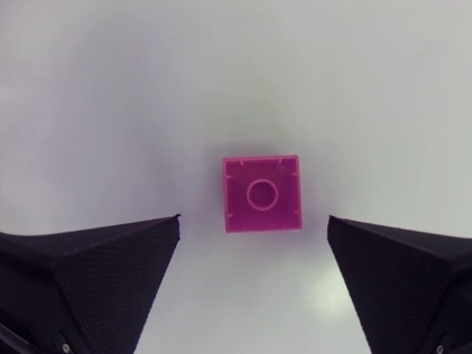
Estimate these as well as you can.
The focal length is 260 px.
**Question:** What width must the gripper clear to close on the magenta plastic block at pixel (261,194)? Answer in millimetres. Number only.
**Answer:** 32

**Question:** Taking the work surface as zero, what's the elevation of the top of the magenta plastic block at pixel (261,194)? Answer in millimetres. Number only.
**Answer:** 20

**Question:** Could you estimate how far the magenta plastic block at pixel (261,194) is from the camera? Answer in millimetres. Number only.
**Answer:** 109

